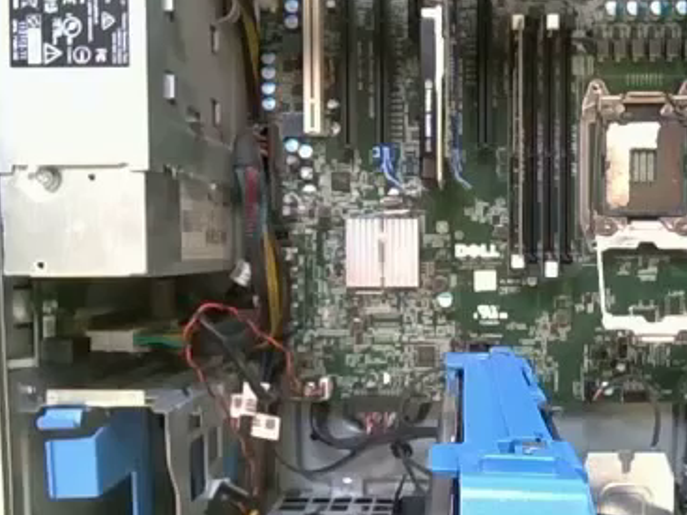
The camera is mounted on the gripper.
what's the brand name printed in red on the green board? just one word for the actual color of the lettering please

white

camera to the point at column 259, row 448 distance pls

about 43.1 centimetres

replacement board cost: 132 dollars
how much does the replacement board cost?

the replacement board costs 132 dollars.

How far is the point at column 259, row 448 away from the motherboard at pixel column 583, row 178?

about 24.9 centimetres

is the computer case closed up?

no, it's open

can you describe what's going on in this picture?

it's a look inside an opened dell desktop computer, with a green circuit board taking up much of the right side. a silver metal box with a black label sits at the upper left, and there are bright blue plastic parts along the bottom. bundles of cables run down between the metal box and the board.

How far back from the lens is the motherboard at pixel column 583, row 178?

about 43.7 centimetres

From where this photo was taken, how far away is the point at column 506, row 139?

about 44.3 centimetres

